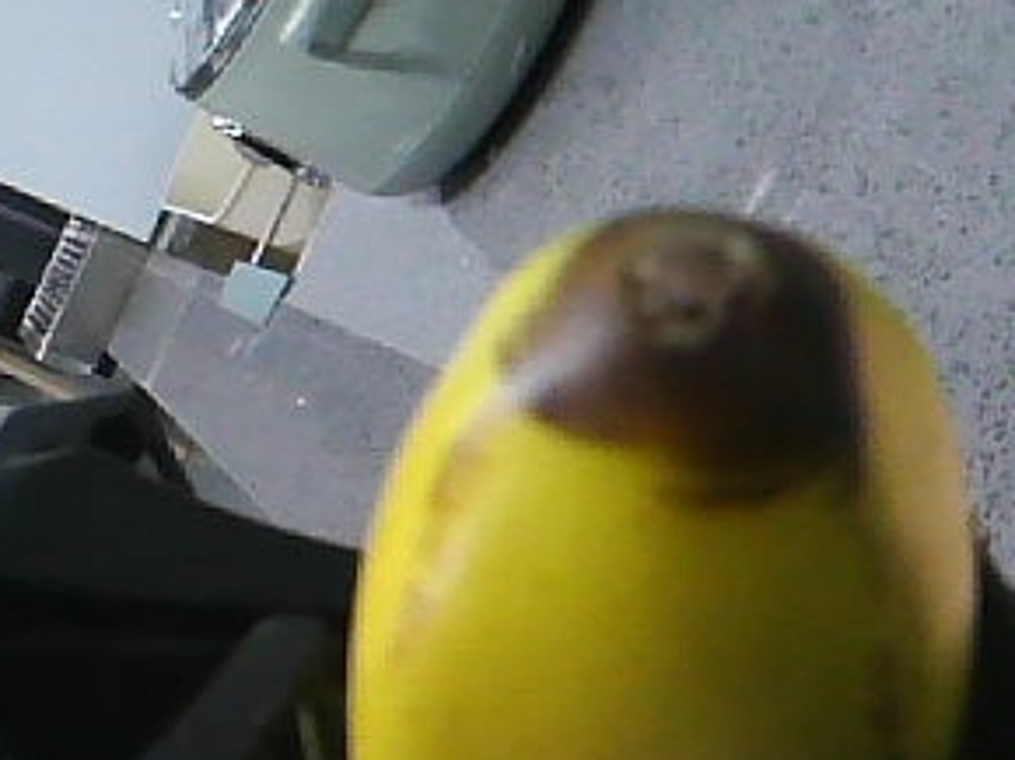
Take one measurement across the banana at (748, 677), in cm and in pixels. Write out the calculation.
True span ≈ 3.3 cm
Endpoints: (351, 677), (964, 677)
Apparent span = 964 - 351 = 613 px
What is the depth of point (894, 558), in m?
0.089
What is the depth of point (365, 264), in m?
0.942
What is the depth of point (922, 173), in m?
0.481
